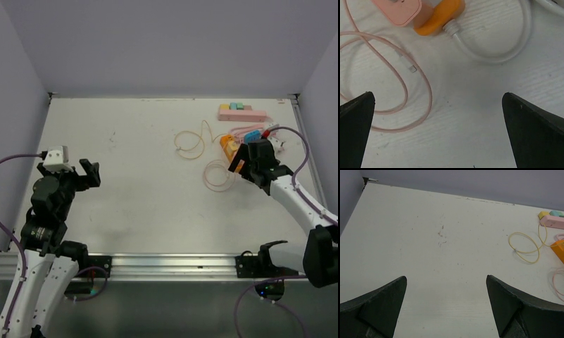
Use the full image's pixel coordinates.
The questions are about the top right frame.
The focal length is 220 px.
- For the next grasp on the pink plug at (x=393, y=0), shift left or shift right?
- Left, as far as I can tell.
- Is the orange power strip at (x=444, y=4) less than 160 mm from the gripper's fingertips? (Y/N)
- Y
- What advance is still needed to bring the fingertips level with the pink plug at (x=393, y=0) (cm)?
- 5.0 cm forward.
